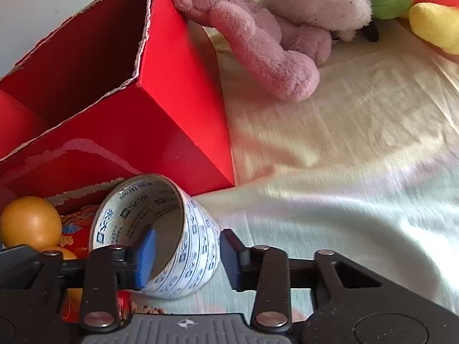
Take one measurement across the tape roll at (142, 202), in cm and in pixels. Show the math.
True size ≈ 9.7 cm
Edges: (109, 194), (206, 281)
Apparent size = √((206 − 109)² + (281 − 194)²) = 130 px
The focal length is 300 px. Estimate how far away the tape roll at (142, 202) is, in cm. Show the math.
Distance from the camera = focal length × true size ÷ apparent size = 300 × 9.7 ÷ 130 = 22.4 cm
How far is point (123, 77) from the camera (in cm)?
37.2
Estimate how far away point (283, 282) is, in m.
0.074
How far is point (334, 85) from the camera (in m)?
0.233
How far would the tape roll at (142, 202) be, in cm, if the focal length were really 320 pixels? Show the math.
Distance from the camera = focal length × true size ÷ apparent size = 320 × 9.7 ÷ 130 = 23.9 cm
